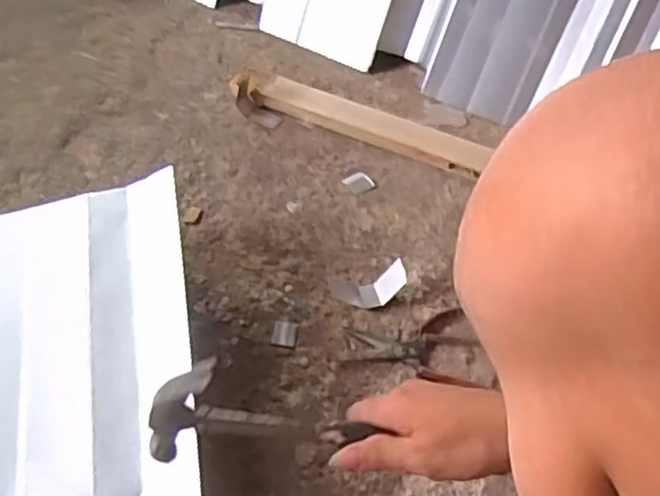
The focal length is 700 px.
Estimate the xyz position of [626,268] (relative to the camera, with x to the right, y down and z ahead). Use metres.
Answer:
(0.068, 0.005, 0.162)

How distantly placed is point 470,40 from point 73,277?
568mm

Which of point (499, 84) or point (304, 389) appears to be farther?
point (499, 84)

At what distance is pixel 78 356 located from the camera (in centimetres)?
63.7

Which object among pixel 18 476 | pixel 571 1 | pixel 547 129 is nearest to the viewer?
pixel 547 129

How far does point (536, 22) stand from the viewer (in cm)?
89.4

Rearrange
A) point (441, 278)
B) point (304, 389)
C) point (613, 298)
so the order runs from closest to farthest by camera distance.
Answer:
1. point (613, 298)
2. point (304, 389)
3. point (441, 278)

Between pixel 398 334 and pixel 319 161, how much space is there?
0.255 metres

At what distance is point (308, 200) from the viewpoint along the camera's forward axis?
2.694 feet

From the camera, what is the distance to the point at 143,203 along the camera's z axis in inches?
28.29

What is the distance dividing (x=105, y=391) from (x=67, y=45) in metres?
0.592

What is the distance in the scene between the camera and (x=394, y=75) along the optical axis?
3.100ft

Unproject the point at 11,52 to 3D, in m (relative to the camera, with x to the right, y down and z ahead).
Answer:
(-0.449, -0.276, 0.993)

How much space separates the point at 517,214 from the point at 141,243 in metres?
0.554

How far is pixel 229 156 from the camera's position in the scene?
2.834ft

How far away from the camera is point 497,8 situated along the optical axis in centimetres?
89.0

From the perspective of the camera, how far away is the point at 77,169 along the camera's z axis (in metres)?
0.861

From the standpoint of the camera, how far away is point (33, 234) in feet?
2.334

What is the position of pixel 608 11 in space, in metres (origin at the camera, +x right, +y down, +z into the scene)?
(0.321, -0.273, 0.811)

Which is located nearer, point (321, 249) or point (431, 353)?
point (431, 353)

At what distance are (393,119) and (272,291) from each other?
0.278 metres

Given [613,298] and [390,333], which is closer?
[613,298]

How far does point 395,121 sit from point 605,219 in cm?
72.2
